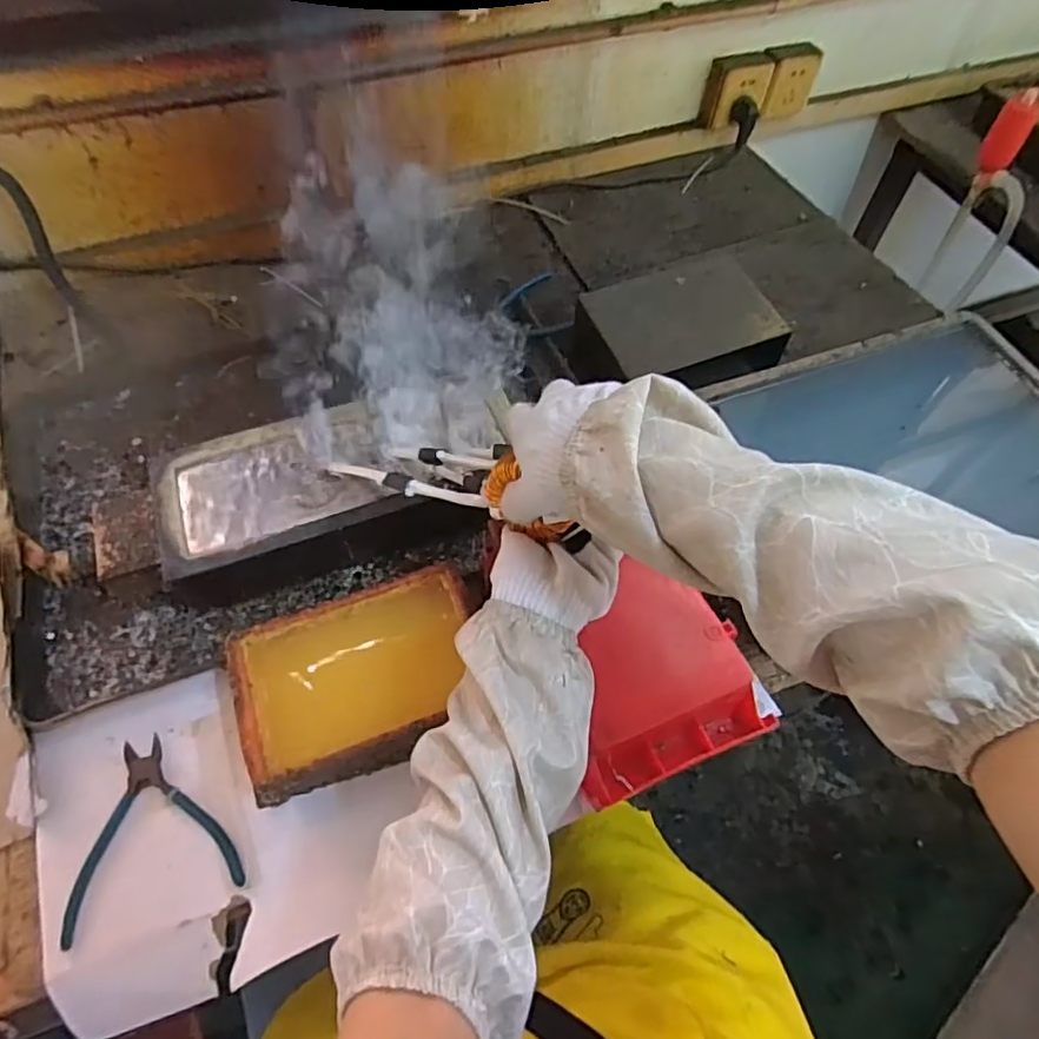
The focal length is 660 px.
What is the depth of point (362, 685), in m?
0.52
